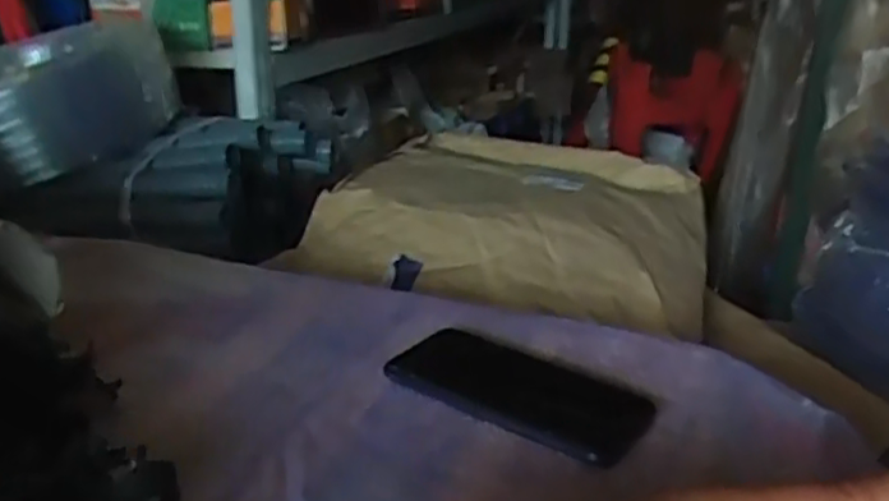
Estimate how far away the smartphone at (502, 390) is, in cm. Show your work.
Edge pixels: (406, 349), (639, 438)
True span across the view: about 15.9 cm
Apparent span = sqrt((639 - 406)^2 + (438 - 349)^2) = 249 px
Focal length: about 830 px
Distance from the camera = focal length * true span / apparent span = 830 * 15.9 / 249 = 53.0 cm
